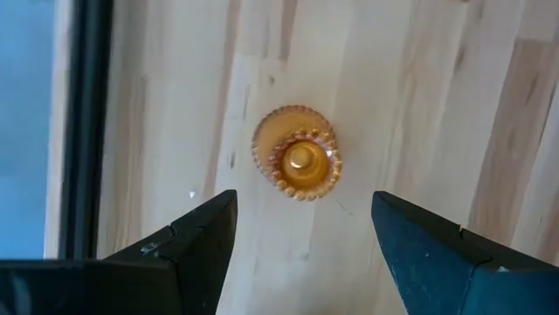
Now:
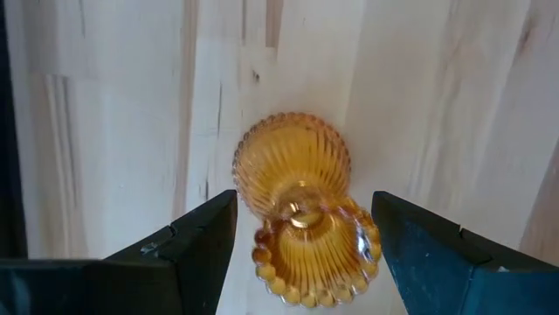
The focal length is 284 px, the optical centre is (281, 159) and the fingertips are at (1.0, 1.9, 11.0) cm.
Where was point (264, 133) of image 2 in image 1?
[275, 119]
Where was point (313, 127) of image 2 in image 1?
[310, 114]
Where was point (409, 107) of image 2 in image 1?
[379, 105]
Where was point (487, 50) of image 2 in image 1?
[434, 66]
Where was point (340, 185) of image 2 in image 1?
[329, 158]
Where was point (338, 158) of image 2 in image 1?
[327, 139]
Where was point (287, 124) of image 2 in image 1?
[292, 112]
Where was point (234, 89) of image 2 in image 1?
[256, 89]
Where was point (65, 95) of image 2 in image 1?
[142, 97]
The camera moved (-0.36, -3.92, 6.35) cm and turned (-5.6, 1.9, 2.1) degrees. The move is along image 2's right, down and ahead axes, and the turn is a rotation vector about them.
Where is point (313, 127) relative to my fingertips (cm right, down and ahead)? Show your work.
Match in image 1: (310, 114)
Lens distortion: small
With the camera's turn undone = (310, 114) rotated by (5.6, -1.9, -2.1) degrees = (299, 84)
Parallax in y = 84 - 127 = -43 px
Pixels from centre = 84 - 159 = -75 px
Depth = (focal length * move down - pixels from centre * move ahead) / parallax = (284 * (-3.92) - (-75) * 6.35) / (-43) = (-1113.28 - (-476.25)) / (-43) = -637.03 / (-43) = 14.8 cm
Right of the camera = (x - centre x) * depth / focal length = (313 - 281) * 14.8 / 284 = 1.7 cm
Down from the camera = (y - centre y) * depth / focal length = (127 - 159) * 14.8 / 284 = -1.7 cm
Offset = (right, down, depth) - fingertips = (1.7, -1.7, 14.8) - (1.0, 1.9, 11.0) = (0.7, -3.6, 3.8) cm
Between the fingers? no
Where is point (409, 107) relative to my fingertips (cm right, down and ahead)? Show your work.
Match in image 1: (379, 105)
Lens distortion: small
With the camera's turn undone = (379, 105) rotated by (5.6, -1.9, -2.1) degrees = (368, 73)
Parallax in x = 368 - 409 = -41 px
Pixels from centre = 368 - 281 = 87 px
Depth = (focal length * move right - pixels from centre * move ahead) / parallax = (284 * (-0.36) - 87 * 6.35) / (-41) = (-102.24 - 552.45) / (-41) = -654.69 / (-41) = 16.0 cm
Right of the camera = (x - centre x) * depth / focal length = (409 - 281) * 16.0 / 284 = 7.2 cm
Down from the camera = (y - centre y) * depth / focal length = (107 - 159) * 16.0 / 284 = -2.9 cm
Offset = (right, down, depth) - fingertips = (7.2, -2.9, 16.0) - (1.0, 1.9, 11.0) = (6.2, -4.8, 5.0) cm
Between the fingers? no
